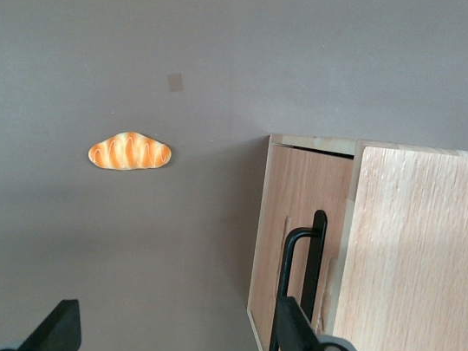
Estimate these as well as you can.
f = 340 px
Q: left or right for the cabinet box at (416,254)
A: right
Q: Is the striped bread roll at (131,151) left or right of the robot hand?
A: left
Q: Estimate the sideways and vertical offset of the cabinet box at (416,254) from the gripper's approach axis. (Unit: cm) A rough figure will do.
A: right 20 cm; down 3 cm
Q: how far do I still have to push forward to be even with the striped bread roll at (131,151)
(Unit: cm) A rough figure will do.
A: approximately 40 cm
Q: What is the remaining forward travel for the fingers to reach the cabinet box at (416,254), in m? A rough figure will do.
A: approximately 0.12 m
